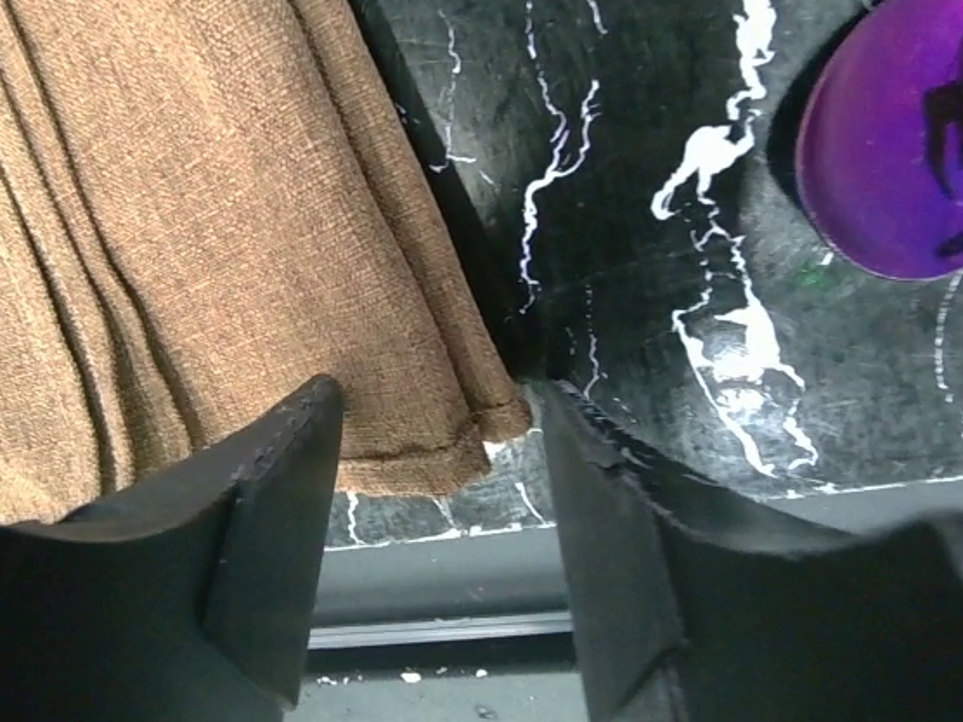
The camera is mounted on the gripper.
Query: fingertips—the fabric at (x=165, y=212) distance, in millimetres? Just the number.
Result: 75
